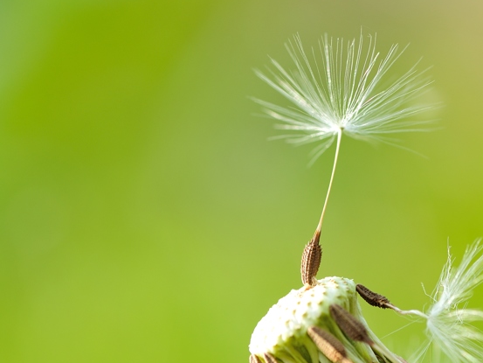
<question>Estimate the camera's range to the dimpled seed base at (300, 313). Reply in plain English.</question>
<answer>Close to 5.7 cm.</answer>
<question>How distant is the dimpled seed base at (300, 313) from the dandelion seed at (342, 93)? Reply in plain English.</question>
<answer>Somewhere around 2.4 cm.</answer>
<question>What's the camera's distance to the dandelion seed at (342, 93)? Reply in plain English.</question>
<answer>7.5 cm.</answer>
